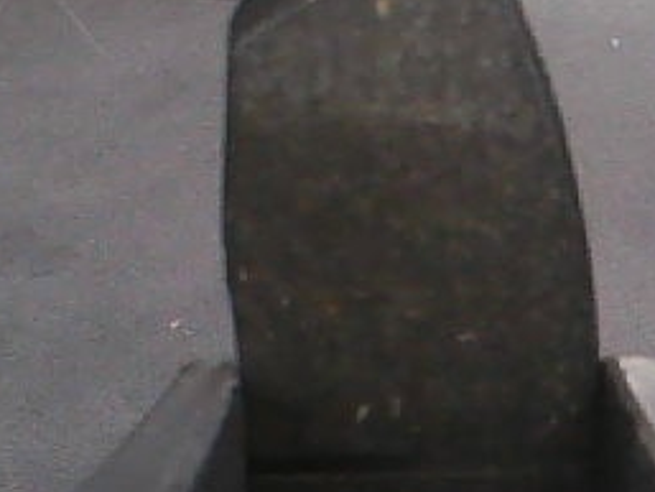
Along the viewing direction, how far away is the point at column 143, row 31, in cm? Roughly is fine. I'd estimate 98 centimetres.
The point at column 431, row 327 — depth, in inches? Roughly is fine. The point at column 431, row 327 sits about 5 inches away.
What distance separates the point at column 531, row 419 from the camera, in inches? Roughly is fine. 5 inches from the camera.
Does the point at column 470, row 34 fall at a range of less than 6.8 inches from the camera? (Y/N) Y
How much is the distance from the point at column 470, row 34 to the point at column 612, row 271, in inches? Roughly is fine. Straight line: 21 inches.
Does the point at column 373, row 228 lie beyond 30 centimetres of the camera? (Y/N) N
